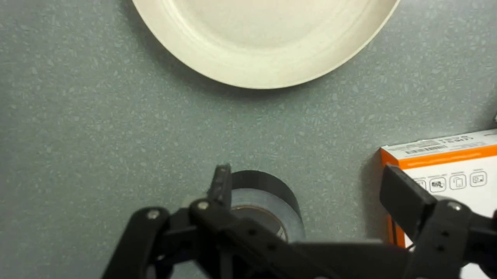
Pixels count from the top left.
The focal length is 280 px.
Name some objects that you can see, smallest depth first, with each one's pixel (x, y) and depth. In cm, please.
- white orange box: [463, 168]; 26.1 cm
- black tape roll: [261, 196]; 27.3 cm
- beige plate: [260, 44]; 28.3 cm

